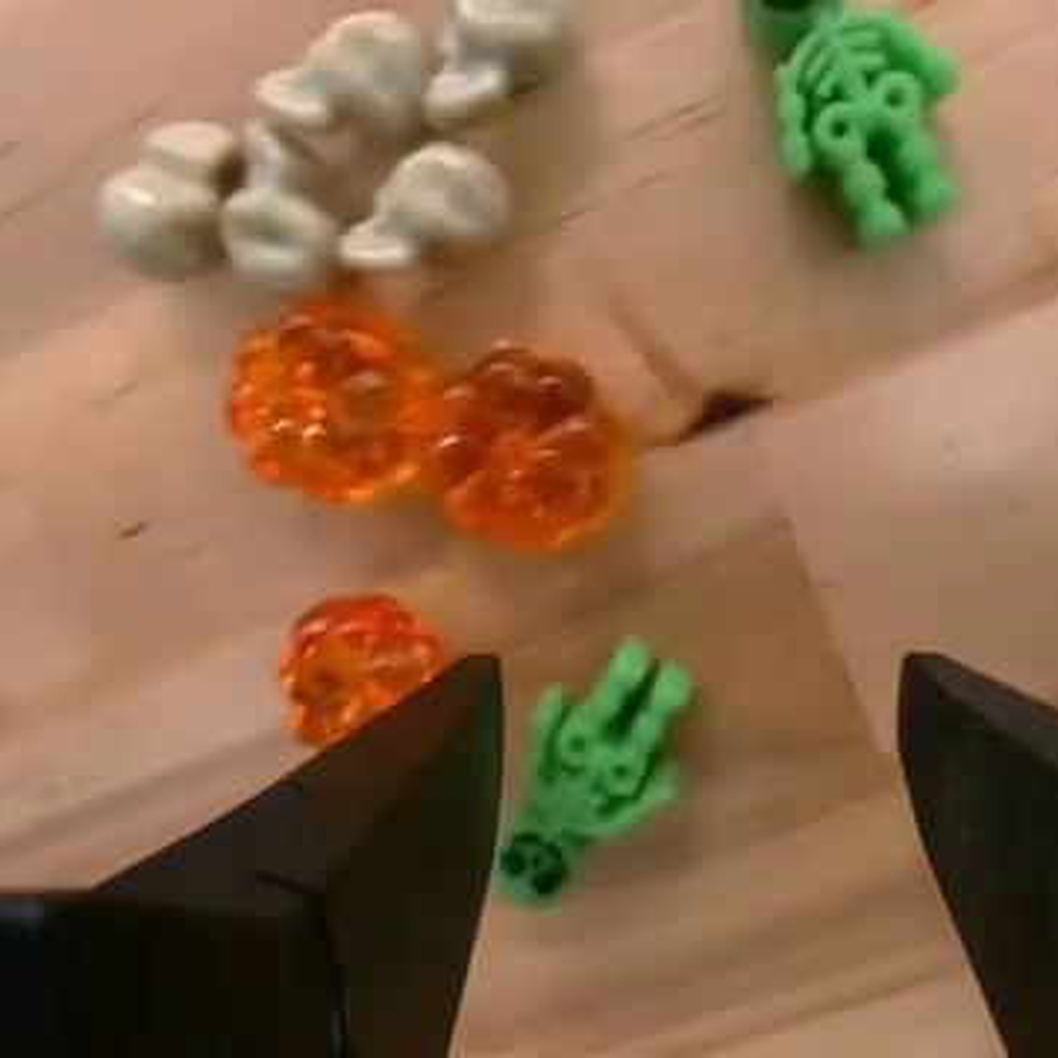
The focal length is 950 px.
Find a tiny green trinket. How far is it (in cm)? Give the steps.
Pixel: (603, 777)
Edges: (532, 759), (674, 796)
Size in pixels = sqrt((674 - 532)^2 + (796 - 759)^2) = 147 px
Actual size ≈ 1.8 cm
Depth = focal length * actual size / size in pixels = 950 * 1.8 / 147 = 11.6 cm
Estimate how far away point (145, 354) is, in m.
0.117
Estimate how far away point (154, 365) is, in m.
0.117
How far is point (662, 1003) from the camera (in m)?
0.122
